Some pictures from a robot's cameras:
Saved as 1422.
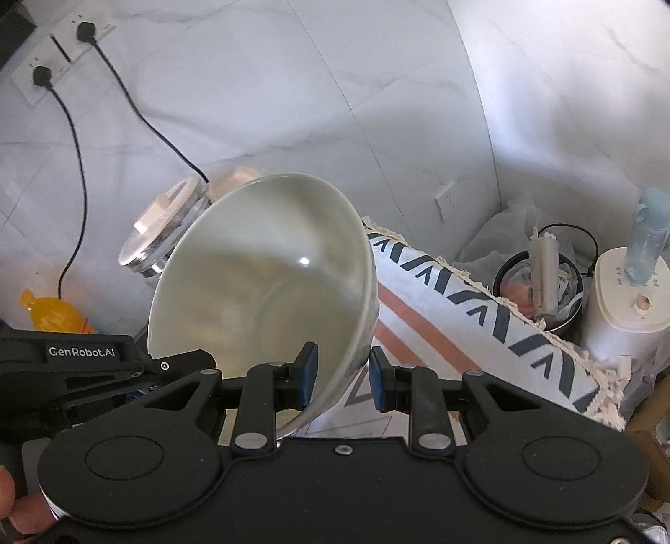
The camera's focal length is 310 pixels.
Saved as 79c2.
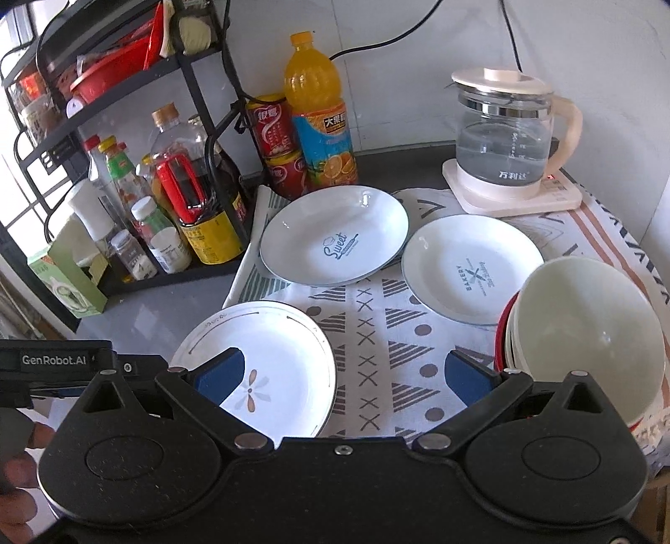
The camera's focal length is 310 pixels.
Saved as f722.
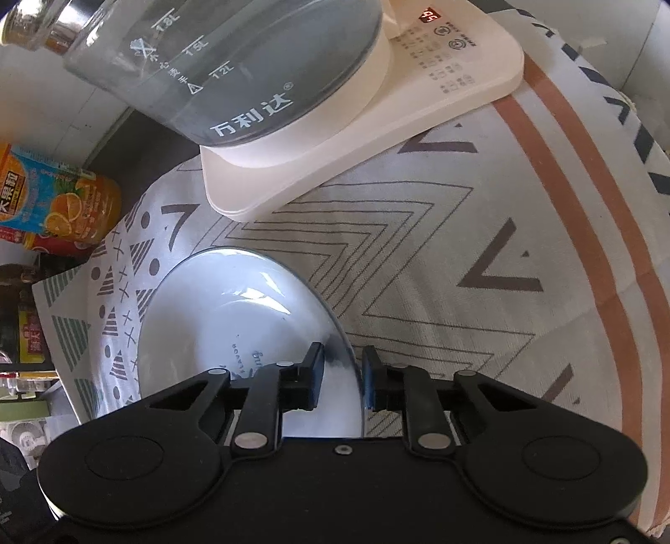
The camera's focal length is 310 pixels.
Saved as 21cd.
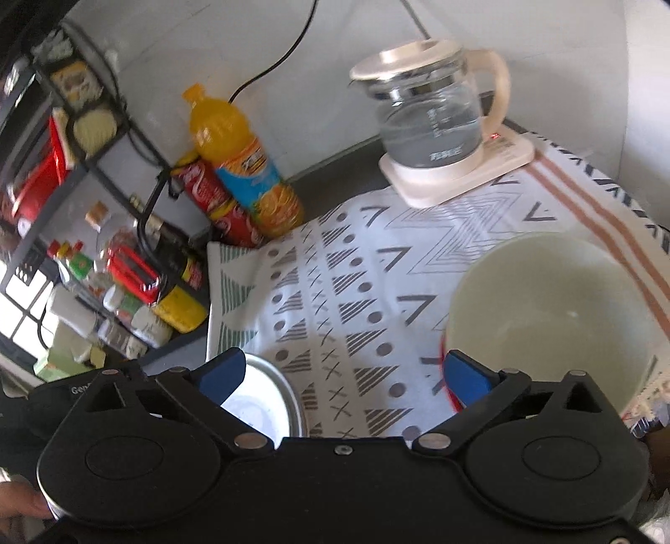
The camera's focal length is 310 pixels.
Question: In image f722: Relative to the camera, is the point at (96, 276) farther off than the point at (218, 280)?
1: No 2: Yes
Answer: 2

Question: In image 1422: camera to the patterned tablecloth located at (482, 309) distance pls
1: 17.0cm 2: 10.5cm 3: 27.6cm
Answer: 3

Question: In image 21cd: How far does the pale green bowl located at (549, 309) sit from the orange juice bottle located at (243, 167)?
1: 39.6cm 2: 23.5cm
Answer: 1

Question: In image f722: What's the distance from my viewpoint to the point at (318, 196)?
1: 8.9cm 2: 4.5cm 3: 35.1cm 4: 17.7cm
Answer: 4

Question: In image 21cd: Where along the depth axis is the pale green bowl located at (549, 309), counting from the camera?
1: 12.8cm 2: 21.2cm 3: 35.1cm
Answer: 2

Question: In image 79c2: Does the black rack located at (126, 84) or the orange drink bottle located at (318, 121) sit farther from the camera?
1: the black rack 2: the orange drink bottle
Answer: 2

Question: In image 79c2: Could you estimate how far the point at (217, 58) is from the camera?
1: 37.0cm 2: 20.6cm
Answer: 1

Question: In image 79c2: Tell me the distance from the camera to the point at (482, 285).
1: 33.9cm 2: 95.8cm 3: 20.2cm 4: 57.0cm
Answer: 1

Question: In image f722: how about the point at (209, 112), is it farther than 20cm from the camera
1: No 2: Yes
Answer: 1

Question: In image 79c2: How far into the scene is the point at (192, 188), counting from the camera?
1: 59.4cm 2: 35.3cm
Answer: 2

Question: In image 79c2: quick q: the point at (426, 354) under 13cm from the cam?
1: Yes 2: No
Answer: 2

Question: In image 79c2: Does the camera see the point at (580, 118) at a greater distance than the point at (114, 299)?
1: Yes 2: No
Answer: 2

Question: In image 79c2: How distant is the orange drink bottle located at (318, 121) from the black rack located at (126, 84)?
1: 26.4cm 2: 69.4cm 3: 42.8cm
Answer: 1

